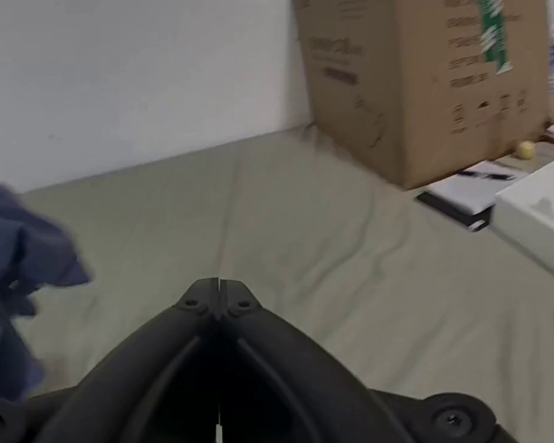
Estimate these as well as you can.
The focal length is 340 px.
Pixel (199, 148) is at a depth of 45.6 inches.
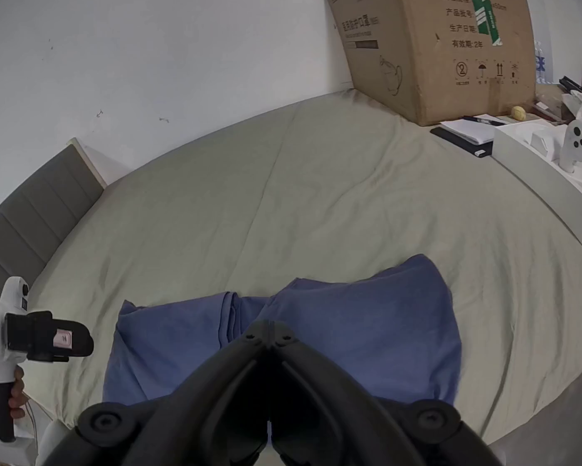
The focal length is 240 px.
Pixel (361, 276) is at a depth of 10.9 inches.
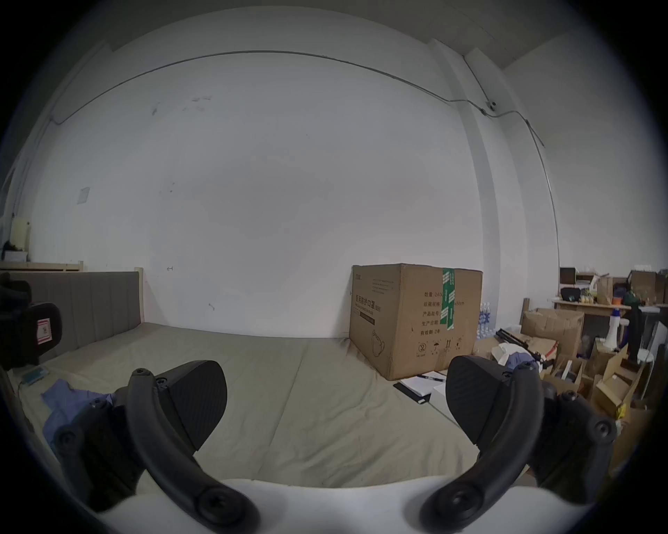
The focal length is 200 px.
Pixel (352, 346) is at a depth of 44.6 inches.
